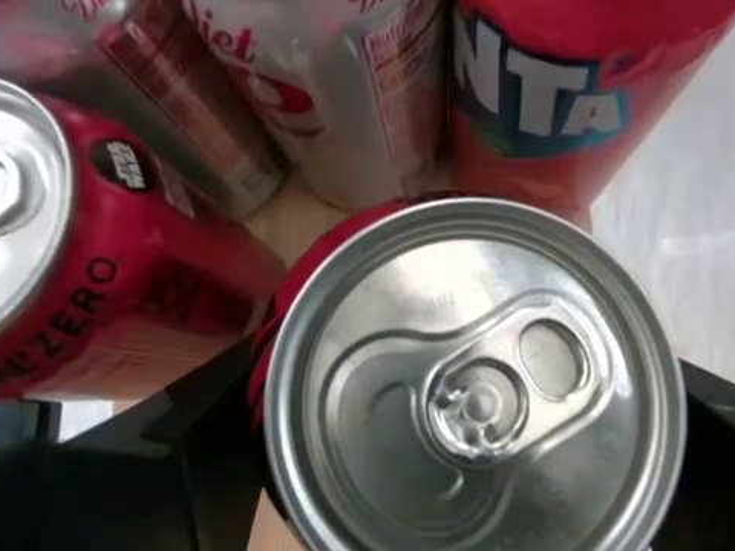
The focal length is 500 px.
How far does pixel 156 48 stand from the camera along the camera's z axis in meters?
0.12

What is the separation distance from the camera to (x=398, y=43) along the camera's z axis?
0.364ft

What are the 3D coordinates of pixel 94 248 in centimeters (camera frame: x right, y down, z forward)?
(-4.7, -0.5, 8.9)

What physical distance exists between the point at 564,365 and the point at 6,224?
0.09 m

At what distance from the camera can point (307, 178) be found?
0.18m

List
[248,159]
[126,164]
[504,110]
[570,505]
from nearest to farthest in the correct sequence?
1. [570,505]
2. [126,164]
3. [504,110]
4. [248,159]

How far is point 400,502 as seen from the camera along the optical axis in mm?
68

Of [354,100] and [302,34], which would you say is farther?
[354,100]

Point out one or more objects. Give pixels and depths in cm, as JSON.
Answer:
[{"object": "upright red aluminium can", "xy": [473, 381], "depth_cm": 6.9}]

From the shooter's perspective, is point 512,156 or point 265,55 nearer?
point 265,55

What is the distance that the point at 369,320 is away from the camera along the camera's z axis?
0.241 feet

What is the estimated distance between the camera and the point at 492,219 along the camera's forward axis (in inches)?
2.93

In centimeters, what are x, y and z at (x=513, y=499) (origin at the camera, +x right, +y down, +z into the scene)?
(2.0, 3.1, 6.7)

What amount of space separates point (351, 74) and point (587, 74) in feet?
0.17

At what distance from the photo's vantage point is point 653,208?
0.24 m

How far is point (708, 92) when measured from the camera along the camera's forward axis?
246 mm

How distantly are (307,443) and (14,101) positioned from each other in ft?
0.26

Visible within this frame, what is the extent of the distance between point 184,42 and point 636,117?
4.44 inches
